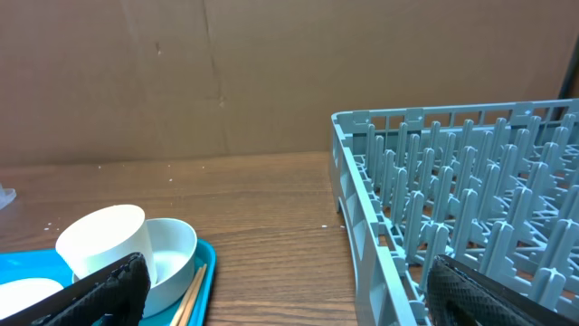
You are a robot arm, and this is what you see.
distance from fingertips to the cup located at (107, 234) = 0.244 m.
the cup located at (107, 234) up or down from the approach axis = Down.
